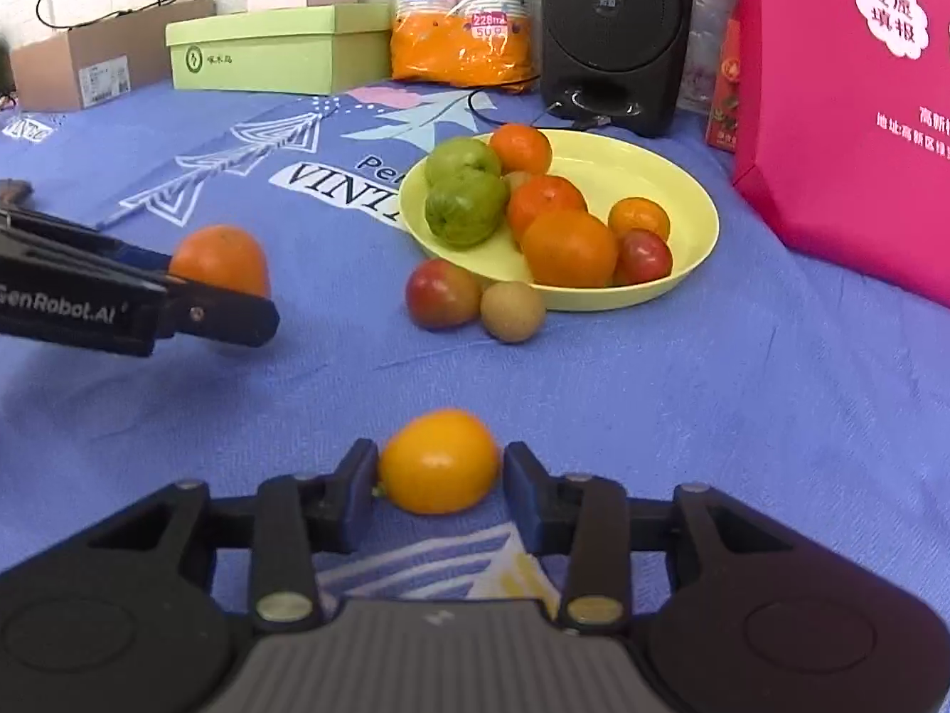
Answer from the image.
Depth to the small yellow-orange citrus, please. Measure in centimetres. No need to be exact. 13
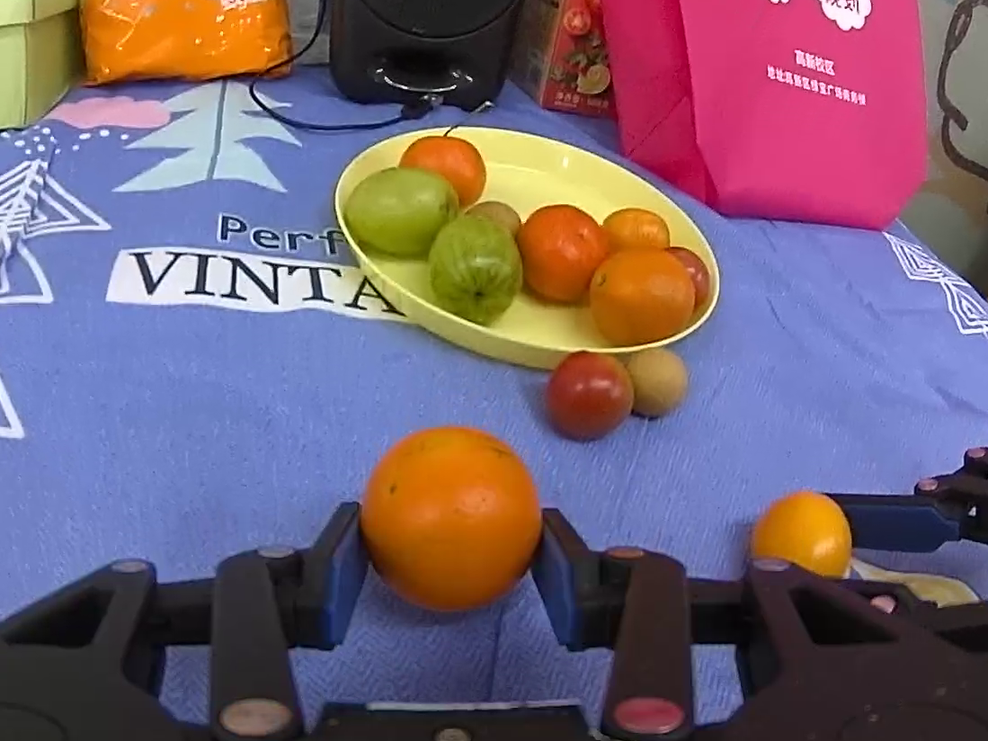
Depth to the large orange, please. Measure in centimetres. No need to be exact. 13
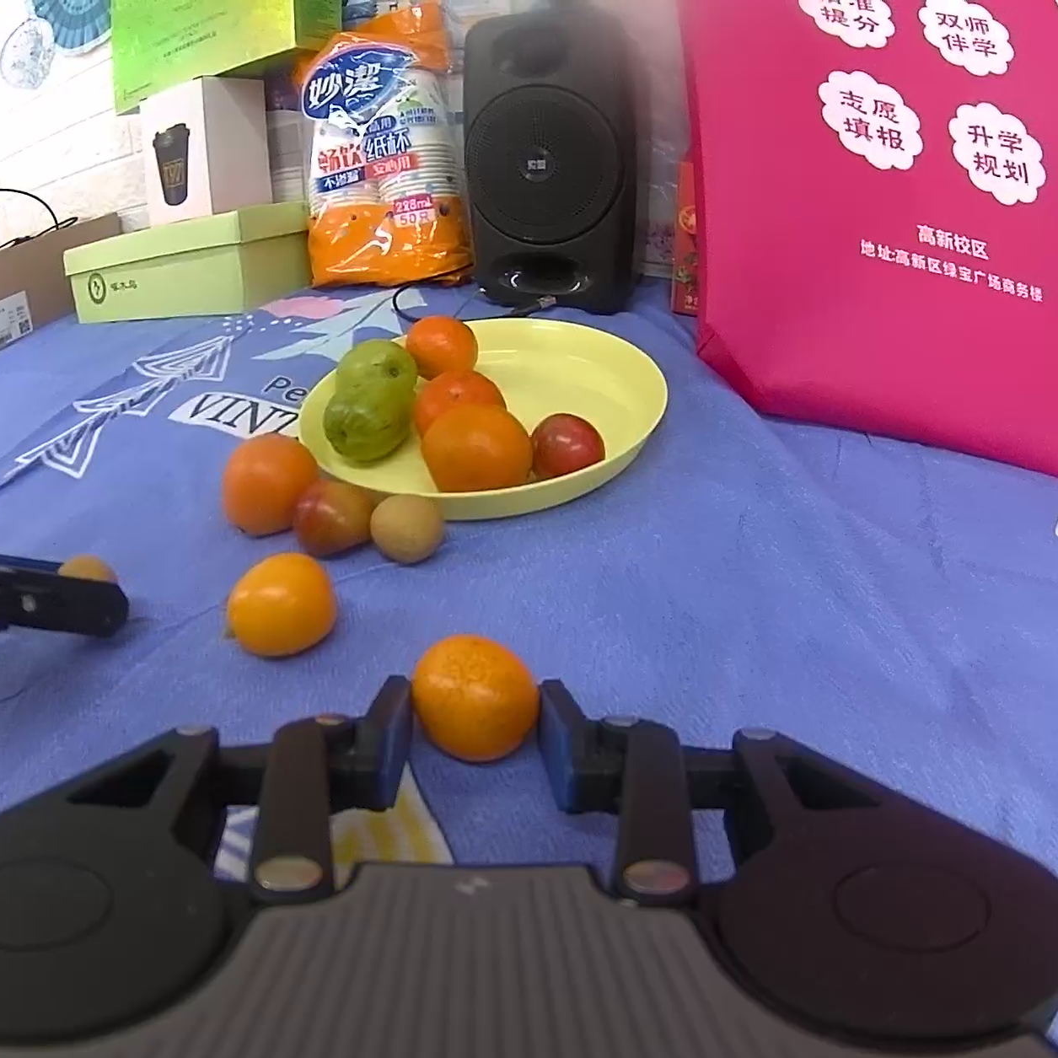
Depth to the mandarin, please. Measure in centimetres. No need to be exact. 13
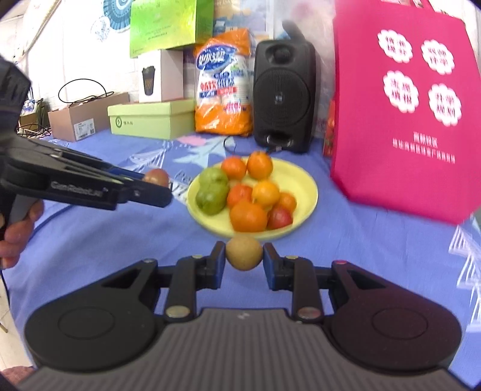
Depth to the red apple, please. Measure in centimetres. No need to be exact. 25
